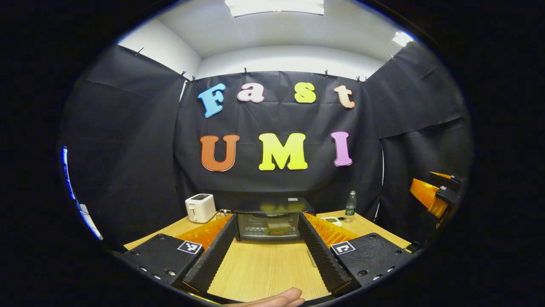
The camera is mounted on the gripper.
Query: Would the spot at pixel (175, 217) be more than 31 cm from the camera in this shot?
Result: Yes
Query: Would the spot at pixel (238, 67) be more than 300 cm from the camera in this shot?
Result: No
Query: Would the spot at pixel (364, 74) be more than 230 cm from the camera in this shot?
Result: No
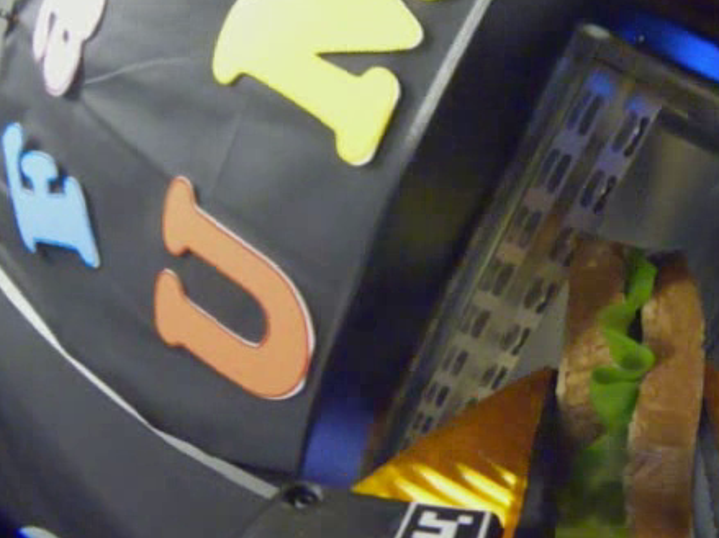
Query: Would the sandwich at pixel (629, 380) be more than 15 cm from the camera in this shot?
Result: No
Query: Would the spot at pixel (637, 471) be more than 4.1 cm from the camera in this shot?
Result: Yes
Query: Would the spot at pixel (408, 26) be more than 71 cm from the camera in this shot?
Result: No
